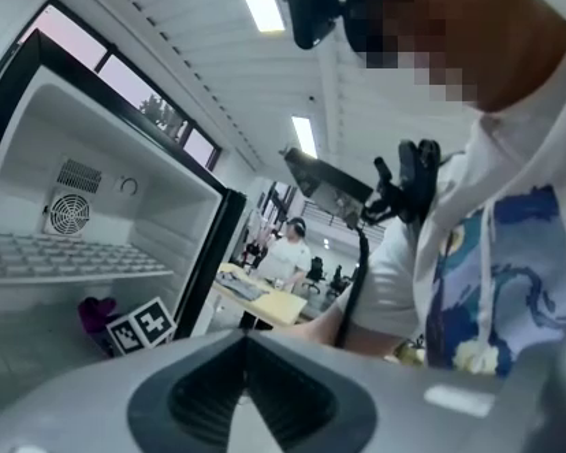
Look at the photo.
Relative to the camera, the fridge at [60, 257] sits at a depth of 0.2m.
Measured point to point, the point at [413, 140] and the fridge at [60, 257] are 2.6m apart.
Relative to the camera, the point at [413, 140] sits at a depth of 2.0m.
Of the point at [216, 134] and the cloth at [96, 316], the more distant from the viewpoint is the point at [216, 134].
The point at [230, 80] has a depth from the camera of 2.0m.
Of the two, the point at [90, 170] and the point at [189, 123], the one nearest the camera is the point at [90, 170].
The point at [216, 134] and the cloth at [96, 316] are 3.3m apart.
